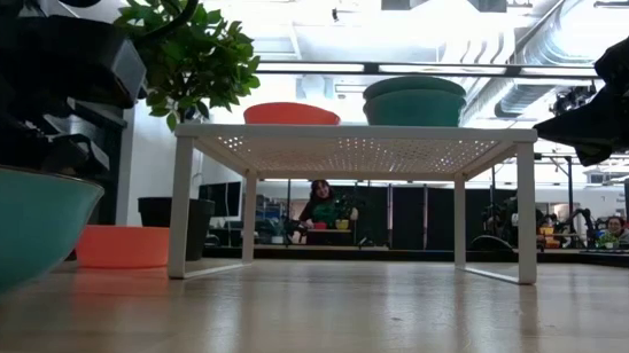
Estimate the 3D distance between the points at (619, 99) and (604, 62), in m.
0.075
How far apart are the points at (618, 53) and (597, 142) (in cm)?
9.3
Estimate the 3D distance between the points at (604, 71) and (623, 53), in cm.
3.9
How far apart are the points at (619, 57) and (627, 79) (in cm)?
2.5
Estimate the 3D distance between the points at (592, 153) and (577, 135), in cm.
5.1
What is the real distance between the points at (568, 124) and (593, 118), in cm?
2.5
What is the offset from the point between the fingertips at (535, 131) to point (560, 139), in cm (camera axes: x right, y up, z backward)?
2.5, -1.0, 0.5
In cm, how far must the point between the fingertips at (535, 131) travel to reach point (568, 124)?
3.3
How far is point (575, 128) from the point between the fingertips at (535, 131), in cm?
3.9
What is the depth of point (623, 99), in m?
0.372
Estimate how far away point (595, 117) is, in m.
0.397
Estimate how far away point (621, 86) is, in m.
0.416
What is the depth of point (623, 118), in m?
0.371
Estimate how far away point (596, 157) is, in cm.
45.5
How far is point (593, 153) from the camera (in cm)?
42.8
